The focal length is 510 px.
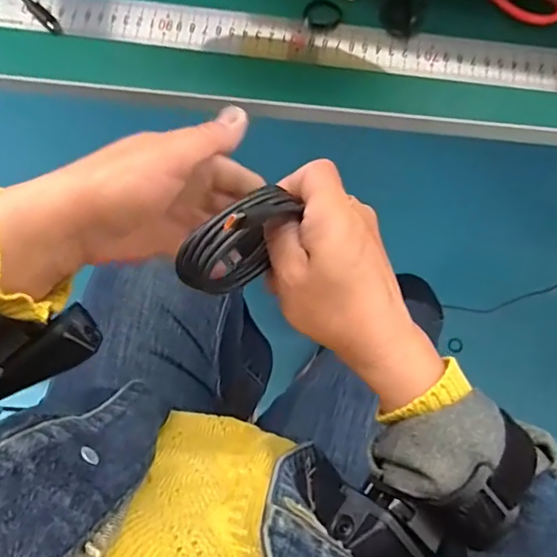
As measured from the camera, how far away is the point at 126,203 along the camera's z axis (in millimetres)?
240

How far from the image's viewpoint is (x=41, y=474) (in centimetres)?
15.8

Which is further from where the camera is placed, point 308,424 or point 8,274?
point 308,424

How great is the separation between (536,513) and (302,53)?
322mm

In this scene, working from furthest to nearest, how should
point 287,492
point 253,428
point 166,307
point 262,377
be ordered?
point 262,377
point 166,307
point 253,428
point 287,492

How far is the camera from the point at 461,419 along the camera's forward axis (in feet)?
0.815

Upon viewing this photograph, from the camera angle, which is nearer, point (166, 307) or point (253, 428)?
point (253, 428)

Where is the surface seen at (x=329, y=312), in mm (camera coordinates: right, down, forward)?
(25, 17, 252)

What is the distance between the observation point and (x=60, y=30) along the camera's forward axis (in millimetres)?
373

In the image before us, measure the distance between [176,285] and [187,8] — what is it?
23.7 cm

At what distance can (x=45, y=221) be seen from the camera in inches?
9.15

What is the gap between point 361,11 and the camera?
15.13 inches

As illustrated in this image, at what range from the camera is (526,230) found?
1.190 meters

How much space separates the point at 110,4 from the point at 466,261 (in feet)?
3.522

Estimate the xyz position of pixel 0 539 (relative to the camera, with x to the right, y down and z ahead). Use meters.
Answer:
(-0.073, 0.068, 0.135)

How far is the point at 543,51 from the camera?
14.79 inches

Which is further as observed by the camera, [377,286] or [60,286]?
[60,286]

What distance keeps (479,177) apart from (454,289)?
0.281 m

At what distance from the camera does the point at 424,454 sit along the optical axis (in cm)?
24.5

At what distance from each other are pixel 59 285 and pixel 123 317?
18.9cm

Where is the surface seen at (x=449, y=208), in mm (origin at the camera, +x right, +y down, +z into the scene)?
(418, -172, 1251)

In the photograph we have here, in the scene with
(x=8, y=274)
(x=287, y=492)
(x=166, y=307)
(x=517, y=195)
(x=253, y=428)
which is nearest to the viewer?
(x=287, y=492)
